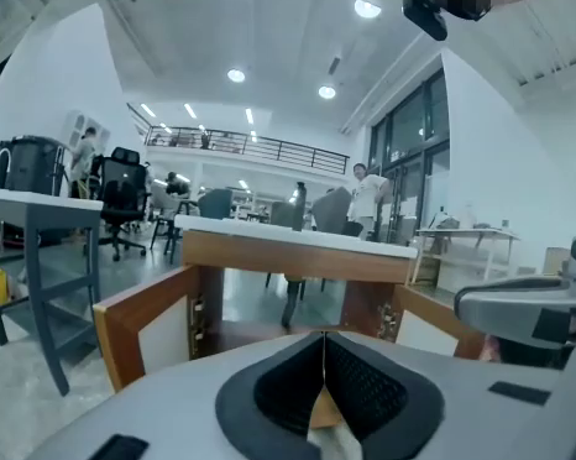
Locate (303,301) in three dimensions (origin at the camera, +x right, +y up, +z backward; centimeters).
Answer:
(10.5, -53.0, -133.2)

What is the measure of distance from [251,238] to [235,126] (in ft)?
23.636

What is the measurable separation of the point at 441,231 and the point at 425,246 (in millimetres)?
567

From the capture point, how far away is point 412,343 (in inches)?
13.34

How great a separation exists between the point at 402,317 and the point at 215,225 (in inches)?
20.34

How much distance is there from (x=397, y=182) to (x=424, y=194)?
106.1 centimetres

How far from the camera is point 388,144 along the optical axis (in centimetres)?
477.0

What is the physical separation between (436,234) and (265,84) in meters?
6.492

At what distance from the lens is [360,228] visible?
78.65 inches

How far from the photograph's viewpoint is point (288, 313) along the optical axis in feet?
2.096

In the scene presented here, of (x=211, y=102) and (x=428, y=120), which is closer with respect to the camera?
(x=428, y=120)

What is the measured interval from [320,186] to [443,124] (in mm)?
4406

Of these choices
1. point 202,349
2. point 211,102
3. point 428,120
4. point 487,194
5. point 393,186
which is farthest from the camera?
point 211,102

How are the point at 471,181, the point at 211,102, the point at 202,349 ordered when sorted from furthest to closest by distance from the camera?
the point at 211,102, the point at 471,181, the point at 202,349

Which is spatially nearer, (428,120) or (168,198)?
(168,198)

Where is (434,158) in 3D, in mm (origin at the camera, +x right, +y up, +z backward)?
(2944, 1538, -2999)

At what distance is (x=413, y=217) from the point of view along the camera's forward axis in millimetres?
3372

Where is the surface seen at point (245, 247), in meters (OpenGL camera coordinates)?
(-0.096, -0.040, -0.421)

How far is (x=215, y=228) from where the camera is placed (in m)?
0.417

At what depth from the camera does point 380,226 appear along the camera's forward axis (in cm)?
461.9

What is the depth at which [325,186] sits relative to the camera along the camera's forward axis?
21.894ft

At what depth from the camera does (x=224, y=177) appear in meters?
6.580

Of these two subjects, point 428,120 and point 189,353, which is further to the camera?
point 428,120
